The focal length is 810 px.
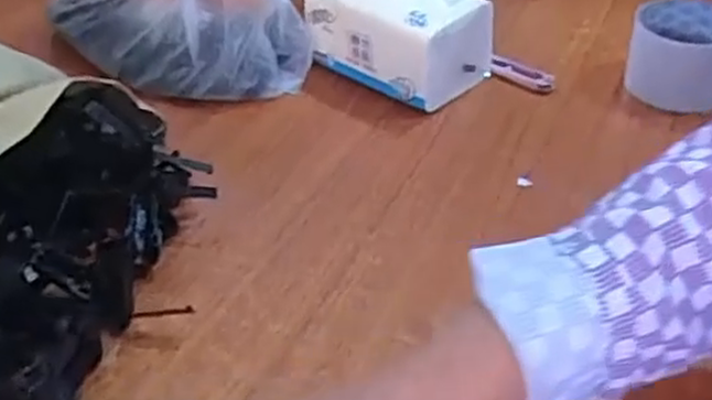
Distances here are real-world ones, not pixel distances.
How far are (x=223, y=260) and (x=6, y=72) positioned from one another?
0.638 ft

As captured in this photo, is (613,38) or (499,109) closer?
(499,109)

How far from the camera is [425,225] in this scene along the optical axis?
52.3 centimetres

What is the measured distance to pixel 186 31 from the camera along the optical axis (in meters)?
0.632

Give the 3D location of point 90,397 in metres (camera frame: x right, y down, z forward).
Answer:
(-0.135, 0.100, 0.437)

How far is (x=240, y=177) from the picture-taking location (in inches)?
22.12

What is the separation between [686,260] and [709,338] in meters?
0.040

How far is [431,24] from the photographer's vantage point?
0.581m

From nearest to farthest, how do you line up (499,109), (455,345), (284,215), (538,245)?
(455,345) < (538,245) < (284,215) < (499,109)

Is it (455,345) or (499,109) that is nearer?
(455,345)

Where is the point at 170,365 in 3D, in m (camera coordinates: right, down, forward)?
(-0.097, 0.086, 0.445)

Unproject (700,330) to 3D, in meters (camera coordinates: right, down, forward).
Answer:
(0.143, 0.054, 0.333)

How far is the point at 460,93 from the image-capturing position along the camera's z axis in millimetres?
633

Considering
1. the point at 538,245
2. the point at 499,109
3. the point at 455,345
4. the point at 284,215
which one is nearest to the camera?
the point at 455,345

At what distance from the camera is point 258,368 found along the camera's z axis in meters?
0.444

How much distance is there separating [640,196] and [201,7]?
39.4 cm

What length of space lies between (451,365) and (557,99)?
385 millimetres

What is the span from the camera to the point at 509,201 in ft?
1.796

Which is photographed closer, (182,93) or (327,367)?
(327,367)

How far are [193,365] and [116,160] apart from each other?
0.153m

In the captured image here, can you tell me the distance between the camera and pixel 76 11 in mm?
676

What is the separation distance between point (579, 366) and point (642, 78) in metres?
0.360

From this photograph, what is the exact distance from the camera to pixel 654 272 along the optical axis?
31.9cm
